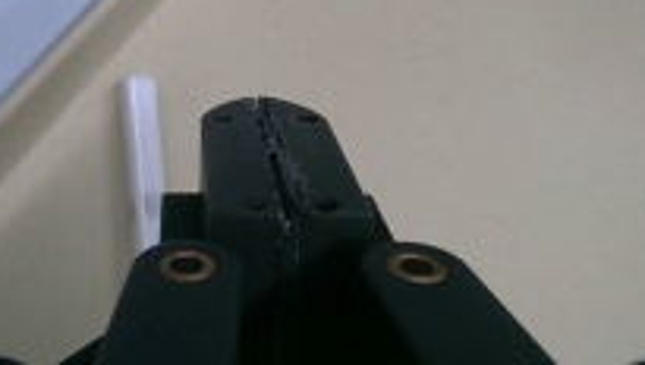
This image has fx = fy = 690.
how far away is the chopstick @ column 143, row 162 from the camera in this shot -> In this image, the depth of the chopstick @ column 143, row 162 is roughly 6.0 in.
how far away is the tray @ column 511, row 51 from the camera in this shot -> In this image, the depth of the tray @ column 511, row 51 is roughly 8.1 in.
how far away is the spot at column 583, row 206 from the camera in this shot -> In this image, the depth of the spot at column 583, row 206 is roughly 7.7 in.
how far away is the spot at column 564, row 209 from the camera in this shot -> In this image, the depth of the spot at column 564, row 209 is roughly 7.5 in.
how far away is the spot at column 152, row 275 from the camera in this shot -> In this image, the depth of the spot at column 152, row 275 is roughly 2.6 in.
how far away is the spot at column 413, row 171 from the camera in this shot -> In this image, the depth of the spot at column 413, row 171 is roughly 7.0 in.
